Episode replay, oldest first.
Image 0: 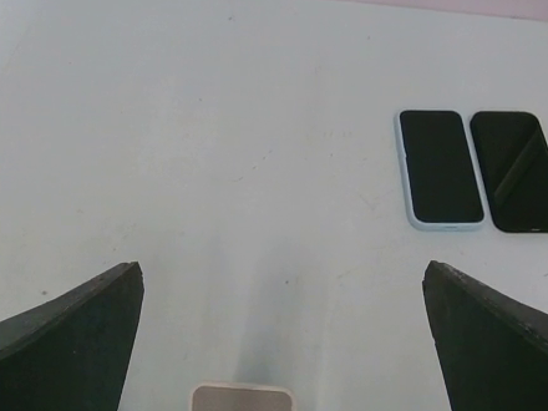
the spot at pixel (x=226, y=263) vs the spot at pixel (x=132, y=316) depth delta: 31 centimeters
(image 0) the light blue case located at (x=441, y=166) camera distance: 50 centimeters
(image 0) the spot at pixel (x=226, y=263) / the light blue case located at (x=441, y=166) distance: 24 centimeters
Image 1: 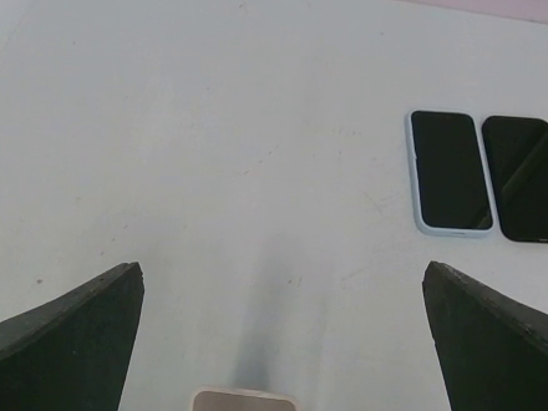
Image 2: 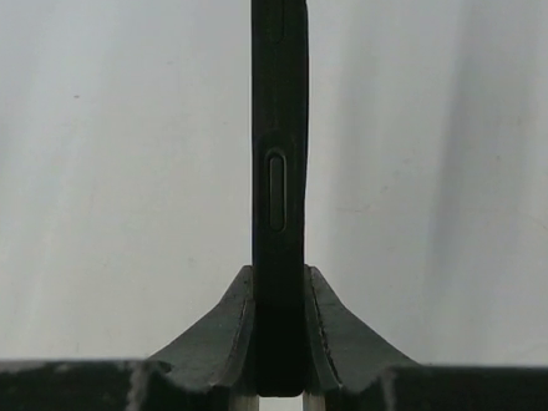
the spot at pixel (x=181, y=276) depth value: 43 centimeters
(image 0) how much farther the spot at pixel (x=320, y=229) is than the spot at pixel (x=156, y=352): 6 centimeters
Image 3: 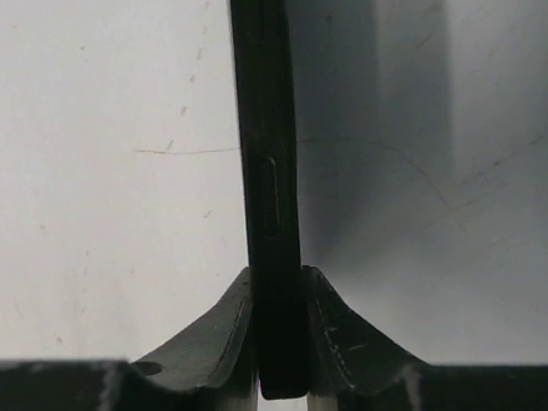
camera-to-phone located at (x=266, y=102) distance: 11 centimeters
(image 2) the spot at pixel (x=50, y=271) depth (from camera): 50 centimeters
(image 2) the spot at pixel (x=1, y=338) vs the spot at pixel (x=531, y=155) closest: the spot at pixel (x=531, y=155)
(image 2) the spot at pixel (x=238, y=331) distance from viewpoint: 9 centimeters
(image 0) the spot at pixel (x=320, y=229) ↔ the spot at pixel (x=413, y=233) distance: 9 centimeters
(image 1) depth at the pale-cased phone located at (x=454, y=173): 49 centimeters
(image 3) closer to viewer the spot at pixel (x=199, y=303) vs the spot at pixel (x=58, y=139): the spot at pixel (x=199, y=303)
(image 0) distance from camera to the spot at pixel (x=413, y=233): 47 centimeters
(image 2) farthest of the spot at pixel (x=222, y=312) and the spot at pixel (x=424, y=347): the spot at pixel (x=424, y=347)
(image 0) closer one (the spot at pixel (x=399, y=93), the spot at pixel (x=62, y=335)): the spot at pixel (x=62, y=335)
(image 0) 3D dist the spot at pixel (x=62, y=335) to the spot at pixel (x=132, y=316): 4 centimeters
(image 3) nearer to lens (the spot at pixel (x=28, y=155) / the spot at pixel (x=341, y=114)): the spot at pixel (x=341, y=114)
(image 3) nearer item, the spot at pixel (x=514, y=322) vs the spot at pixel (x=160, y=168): the spot at pixel (x=514, y=322)
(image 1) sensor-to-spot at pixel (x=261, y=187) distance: 48 centimeters
